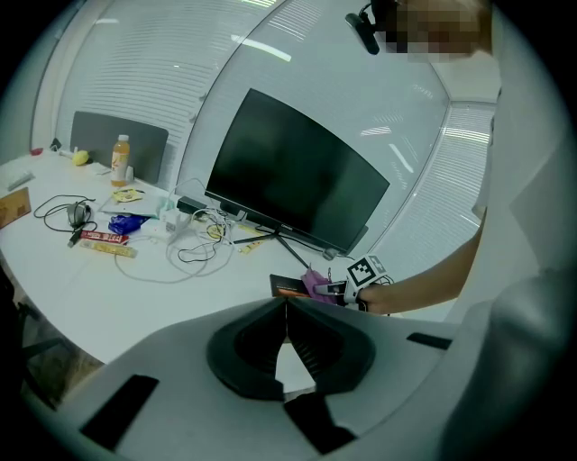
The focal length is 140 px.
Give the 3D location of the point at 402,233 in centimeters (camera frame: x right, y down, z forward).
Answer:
(78.3, 2.3, 76.0)

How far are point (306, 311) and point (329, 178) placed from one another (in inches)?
17.45

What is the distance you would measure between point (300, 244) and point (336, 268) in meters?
0.228

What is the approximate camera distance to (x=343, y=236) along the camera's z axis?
1.812 ft

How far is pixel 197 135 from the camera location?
1.379 ft

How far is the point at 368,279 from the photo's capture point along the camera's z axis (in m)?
0.266

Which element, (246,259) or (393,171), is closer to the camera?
(246,259)

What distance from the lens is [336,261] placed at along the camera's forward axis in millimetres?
747

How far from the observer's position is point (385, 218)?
0.813m

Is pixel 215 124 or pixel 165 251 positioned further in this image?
pixel 215 124

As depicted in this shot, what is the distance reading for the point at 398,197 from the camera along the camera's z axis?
2.464ft

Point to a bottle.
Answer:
(120, 160)

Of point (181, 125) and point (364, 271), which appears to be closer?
point (364, 271)

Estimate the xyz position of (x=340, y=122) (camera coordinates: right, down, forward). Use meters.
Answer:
(0.240, -0.485, 0.495)

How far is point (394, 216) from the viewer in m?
0.819

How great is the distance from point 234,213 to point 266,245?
0.204 metres

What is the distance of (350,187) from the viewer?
1.514 feet

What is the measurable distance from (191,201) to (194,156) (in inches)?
9.07
